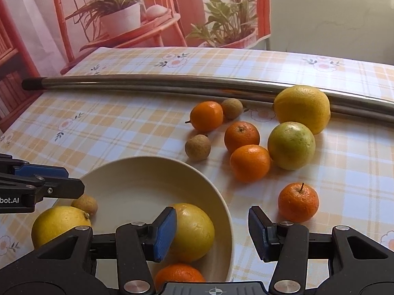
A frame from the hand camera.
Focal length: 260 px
The green citrus at (x=290, y=146) is approximately 0.05 m in width.
The actual distance between the long steel pole at (x=225, y=88) and the small brown longan at (x=85, y=204) is close to 0.23 m.
As the crow flies, the cream bowl at (x=142, y=180) to the large lemon at (x=303, y=107) is 0.18 m.
